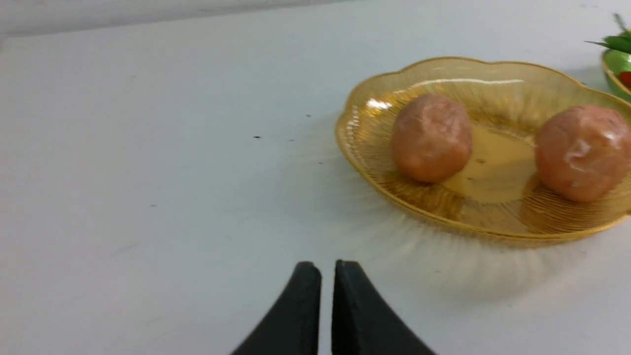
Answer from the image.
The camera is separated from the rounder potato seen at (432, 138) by 13.2 inches.
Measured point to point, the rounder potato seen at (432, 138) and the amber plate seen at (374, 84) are 5.0 inches apart.
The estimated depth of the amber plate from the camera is 17.3 inches.
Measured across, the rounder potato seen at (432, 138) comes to 2.5 inches.
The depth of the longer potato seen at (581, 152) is 12.4 inches.
